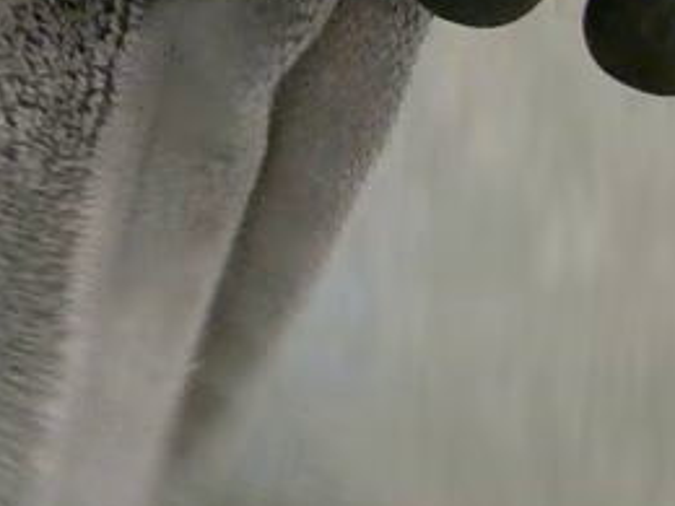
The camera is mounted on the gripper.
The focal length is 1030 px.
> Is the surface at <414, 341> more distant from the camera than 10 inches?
yes
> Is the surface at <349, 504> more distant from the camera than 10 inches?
yes
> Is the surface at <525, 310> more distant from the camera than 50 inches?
no
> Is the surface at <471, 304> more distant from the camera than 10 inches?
yes
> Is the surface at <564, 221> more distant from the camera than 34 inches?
no
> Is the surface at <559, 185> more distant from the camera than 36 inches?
no
